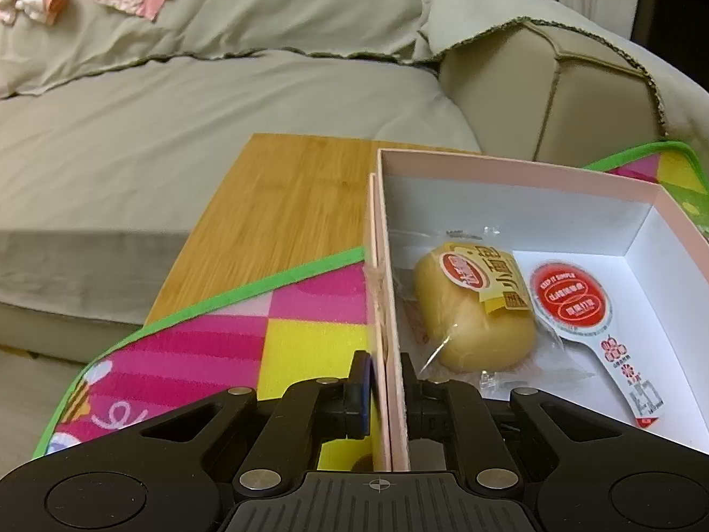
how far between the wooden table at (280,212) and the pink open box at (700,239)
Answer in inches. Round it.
approx 11 in
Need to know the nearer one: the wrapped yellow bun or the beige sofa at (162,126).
The wrapped yellow bun is the nearer one.
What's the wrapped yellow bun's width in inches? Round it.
I'd estimate 2 in.
